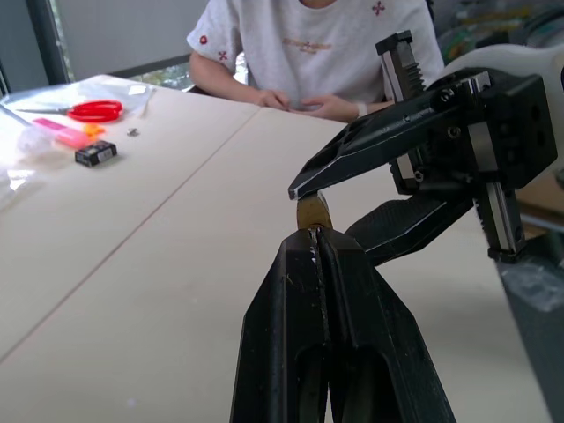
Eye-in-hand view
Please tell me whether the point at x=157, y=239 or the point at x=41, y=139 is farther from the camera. The point at x=41, y=139
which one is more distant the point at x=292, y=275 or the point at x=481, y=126 The point at x=481, y=126
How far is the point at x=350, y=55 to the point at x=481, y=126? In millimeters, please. Around 719 millimeters
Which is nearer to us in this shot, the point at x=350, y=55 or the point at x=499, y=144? The point at x=499, y=144
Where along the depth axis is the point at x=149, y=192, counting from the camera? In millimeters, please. Around 398 millimeters
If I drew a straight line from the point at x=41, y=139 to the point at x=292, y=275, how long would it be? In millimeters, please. Around 476 millimeters
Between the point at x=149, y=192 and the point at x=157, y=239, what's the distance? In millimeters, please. Around 86 millimeters
